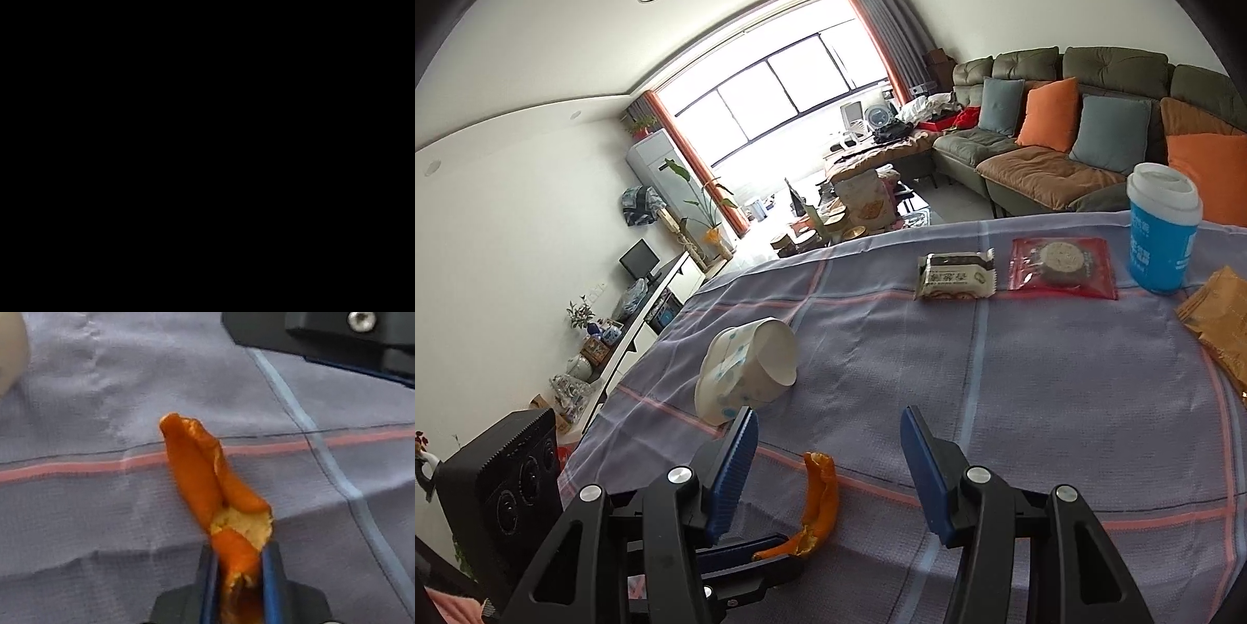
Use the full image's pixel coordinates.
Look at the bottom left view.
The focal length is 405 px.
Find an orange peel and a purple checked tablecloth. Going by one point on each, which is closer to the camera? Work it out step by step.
Orange peel: pixel (218, 478), depth ≈ 13.6 cm
Purple checked tablecloth: pixel (44, 557), depth ≈ 10.8 cm
Depths: 10.8 < 13.6
Answer: purple checked tablecloth
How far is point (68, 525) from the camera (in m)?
0.117
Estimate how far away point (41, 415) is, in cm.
14.1
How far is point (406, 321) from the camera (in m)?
0.069
